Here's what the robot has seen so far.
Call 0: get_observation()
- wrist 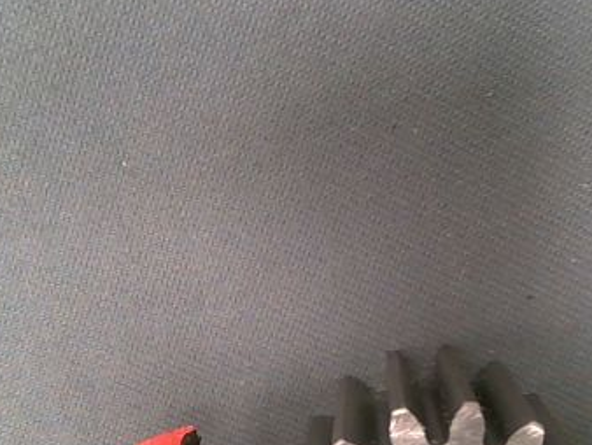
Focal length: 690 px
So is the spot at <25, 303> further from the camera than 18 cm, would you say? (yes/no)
No
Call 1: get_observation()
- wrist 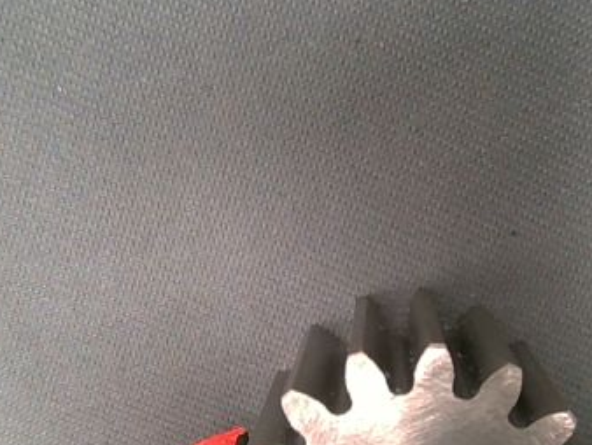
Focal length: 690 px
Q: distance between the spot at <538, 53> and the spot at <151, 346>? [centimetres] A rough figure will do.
Around 7 cm
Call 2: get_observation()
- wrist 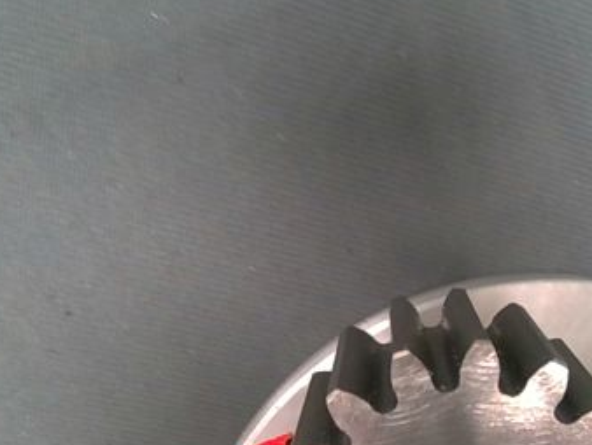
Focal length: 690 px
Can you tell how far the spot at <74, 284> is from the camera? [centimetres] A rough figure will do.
Around 13 cm
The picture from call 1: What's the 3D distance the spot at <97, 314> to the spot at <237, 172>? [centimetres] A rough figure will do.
Around 3 cm
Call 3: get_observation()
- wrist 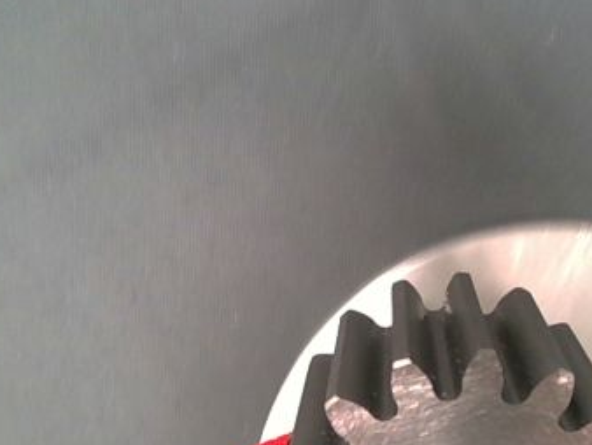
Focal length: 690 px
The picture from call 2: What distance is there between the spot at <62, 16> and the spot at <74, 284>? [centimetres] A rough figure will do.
Around 4 cm
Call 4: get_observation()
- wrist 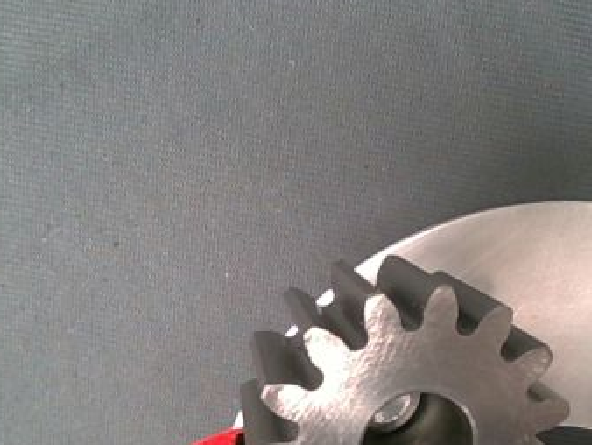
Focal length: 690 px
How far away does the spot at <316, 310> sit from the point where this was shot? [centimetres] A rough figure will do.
Around 9 cm
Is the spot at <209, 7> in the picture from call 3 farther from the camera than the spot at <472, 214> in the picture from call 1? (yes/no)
Yes
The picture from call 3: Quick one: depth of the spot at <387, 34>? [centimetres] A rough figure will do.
Around 15 cm
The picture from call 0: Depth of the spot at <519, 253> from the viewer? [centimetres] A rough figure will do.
Around 10 cm
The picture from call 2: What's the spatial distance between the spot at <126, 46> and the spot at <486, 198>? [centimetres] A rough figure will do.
Around 7 cm
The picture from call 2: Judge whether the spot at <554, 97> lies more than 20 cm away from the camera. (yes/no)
No
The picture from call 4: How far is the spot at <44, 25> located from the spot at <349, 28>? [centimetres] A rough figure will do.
Around 6 cm
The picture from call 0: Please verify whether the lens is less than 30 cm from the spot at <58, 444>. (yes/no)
Yes
